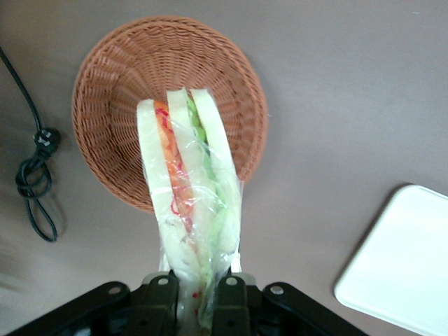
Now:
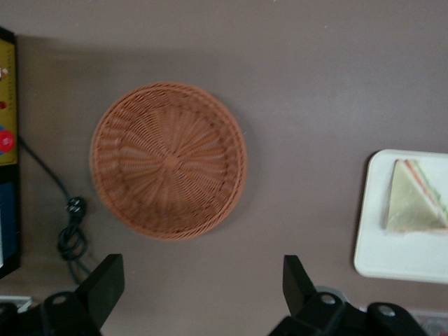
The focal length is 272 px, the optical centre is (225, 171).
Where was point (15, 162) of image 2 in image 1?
out of view
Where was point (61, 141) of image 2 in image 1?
[44, 54]
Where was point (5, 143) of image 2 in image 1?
out of view
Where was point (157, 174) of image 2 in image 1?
hidden
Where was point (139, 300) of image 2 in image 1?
[97, 258]
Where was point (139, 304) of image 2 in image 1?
[96, 262]
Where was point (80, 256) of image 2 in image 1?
[41, 195]
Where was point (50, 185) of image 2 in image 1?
[21, 103]
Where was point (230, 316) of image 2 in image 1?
hidden
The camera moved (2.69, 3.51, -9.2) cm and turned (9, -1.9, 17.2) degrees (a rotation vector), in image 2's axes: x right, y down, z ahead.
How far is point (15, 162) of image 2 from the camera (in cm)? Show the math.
Same point in image 1: out of view, so can't triangulate
Depth ≈ 54.6 cm
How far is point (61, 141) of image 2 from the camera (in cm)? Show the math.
Same point in image 1: (44, 54)
Lens distortion: small
Corrected for the turn = (44, 54) rotated by (-9, 1.9, -17.2) degrees = (44, 156)
Disparity in x = 44 − 61 = -17 px
Pixels from centre = 44 − 225 = -181 px
Depth = (focal length × move right − pixels from centre × move ahead) ÷ disparity = (272 × 2.69 − (-181) × (-9.2)) ÷ (-17) = (731.68 − 1665.2) ÷ (-17) = -933.52 ÷ (-17) = 54.9 cm
